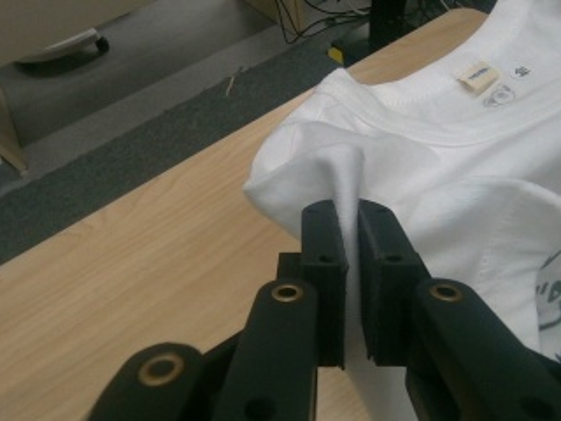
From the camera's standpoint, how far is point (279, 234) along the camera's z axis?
31.3 centimetres

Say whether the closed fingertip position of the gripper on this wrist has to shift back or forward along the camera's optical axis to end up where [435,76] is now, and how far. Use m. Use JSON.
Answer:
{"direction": "forward", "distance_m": 0.056}

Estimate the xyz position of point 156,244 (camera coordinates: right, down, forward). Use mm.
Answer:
(-104, 29, 329)

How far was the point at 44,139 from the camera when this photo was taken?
1.439 m

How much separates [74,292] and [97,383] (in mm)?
81

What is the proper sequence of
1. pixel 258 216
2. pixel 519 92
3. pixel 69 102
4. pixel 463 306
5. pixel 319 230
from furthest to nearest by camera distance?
pixel 69 102, pixel 258 216, pixel 519 92, pixel 319 230, pixel 463 306

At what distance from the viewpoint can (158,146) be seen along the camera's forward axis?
1306 millimetres

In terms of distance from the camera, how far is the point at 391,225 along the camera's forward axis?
0.089 meters

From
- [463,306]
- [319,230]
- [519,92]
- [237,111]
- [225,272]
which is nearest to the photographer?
[463,306]

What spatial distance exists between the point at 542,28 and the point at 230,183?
0.257m

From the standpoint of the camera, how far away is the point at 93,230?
0.350 metres

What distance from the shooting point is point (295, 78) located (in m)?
1.394

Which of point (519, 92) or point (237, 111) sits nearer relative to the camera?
point (519, 92)

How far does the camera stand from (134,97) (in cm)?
149.8

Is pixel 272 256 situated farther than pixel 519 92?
Yes

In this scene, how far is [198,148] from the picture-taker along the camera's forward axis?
4.144 ft

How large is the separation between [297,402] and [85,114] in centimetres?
166.3

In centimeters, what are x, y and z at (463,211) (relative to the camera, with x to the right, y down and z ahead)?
(5.3, 0.0, 10.7)

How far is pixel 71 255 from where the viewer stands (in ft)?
1.111

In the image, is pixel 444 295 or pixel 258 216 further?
pixel 258 216

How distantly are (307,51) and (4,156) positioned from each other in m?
1.112

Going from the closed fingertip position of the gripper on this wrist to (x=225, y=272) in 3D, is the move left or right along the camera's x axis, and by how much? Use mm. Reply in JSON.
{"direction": "left", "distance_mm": 60}

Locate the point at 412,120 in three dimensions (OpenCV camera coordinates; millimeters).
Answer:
(53, -36, 150)

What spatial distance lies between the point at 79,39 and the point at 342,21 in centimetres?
112.6

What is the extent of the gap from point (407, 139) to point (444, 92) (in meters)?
0.049

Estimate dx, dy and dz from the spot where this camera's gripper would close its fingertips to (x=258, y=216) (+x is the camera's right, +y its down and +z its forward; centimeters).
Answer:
(-3.5, -0.2, 21.4)

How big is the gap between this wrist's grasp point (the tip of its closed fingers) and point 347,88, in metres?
0.069
